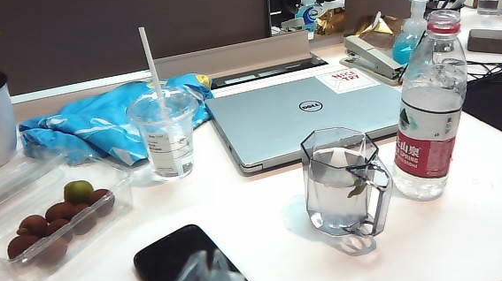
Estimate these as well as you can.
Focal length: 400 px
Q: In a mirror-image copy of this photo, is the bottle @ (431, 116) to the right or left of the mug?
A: Left.
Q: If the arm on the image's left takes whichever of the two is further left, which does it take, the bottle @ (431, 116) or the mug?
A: The mug.
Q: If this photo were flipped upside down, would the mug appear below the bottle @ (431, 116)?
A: No.
